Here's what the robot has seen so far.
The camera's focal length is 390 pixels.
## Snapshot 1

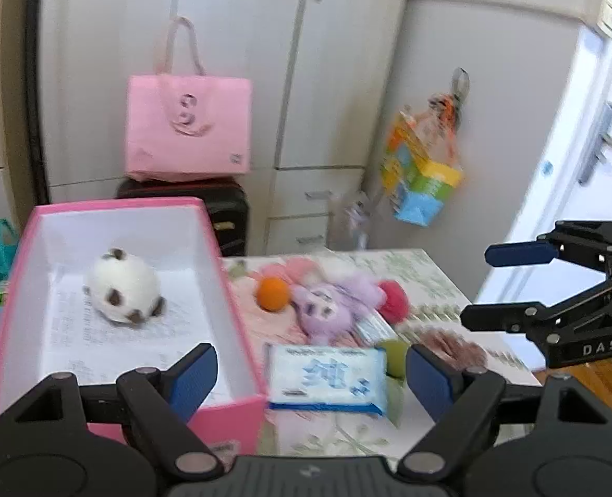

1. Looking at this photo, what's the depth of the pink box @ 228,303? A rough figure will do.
33 cm
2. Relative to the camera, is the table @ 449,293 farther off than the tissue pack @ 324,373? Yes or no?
yes
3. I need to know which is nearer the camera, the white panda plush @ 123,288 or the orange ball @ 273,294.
the white panda plush
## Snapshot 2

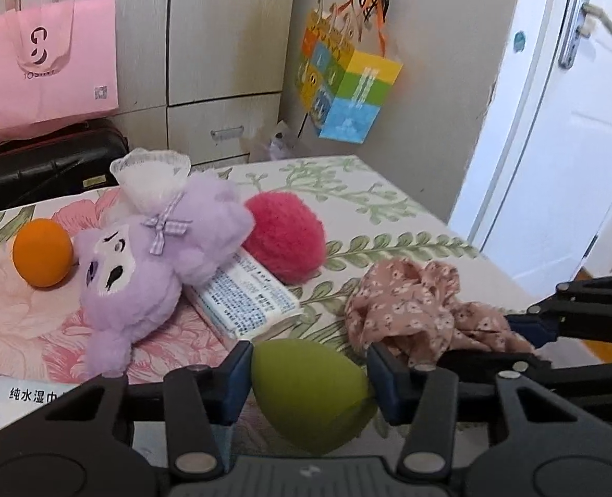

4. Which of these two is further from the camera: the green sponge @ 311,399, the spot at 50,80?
the spot at 50,80
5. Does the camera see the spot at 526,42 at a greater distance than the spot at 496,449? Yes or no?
yes
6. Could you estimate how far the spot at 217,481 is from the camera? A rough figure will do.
6 cm
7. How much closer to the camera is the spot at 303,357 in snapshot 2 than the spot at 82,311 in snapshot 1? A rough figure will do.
26 cm
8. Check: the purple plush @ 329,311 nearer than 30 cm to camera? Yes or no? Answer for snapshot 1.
no
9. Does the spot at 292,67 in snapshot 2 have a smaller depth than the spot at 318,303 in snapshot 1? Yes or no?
no
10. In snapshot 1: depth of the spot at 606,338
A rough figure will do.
14 cm
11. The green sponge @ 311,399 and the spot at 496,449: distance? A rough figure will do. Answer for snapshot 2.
8 cm
